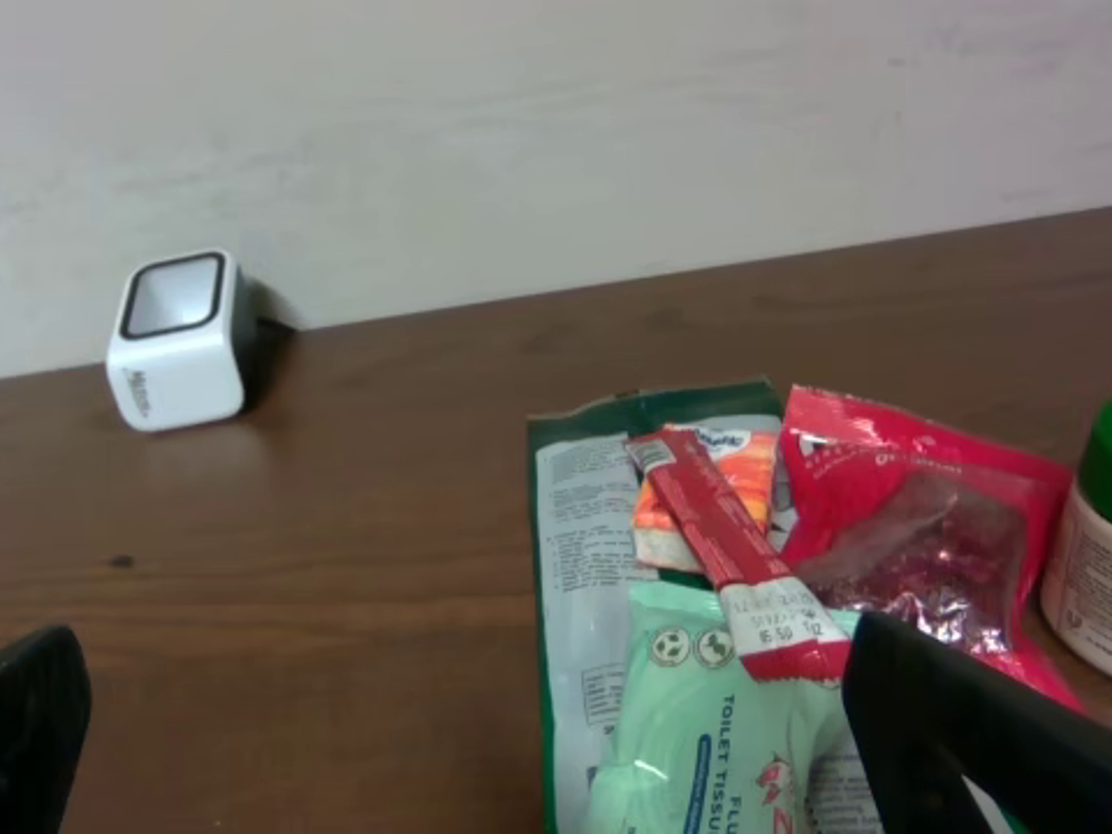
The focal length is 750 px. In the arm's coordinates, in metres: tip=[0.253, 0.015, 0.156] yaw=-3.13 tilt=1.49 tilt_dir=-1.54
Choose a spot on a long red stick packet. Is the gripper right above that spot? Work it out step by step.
Long red stick packet: pixel (793, 645)
Going straight down, the gripper lands: below the picture
Error right in the picture ≈ 0.077 m
Error up in the picture ≈ 0.088 m
Picture right, in the arm's axes = (cos(yaw), sin(yaw)) = (cos(-3.13), sin(-3.13)) = (-1.000, -0.012)
Picture up, in the arm's axes = (-sin(yaw), cos(yaw)) = (0.012, -1.000)
Move = error right × picture right + error up × picture up = 0.077 × (-1.000, -0.012) + 0.088 × (0.012, -1.000) = (-0.076, -0.089) m
Goal = tip + move = (0.253, 0.015) + (-0.076, -0.089) = (0.177, -0.074) m
Length of the move = √((-0.076)² + (-0.089)²) = 0.117 m
Lined up (within 0.02 m)? 0.117 ≥ 0.02, so no
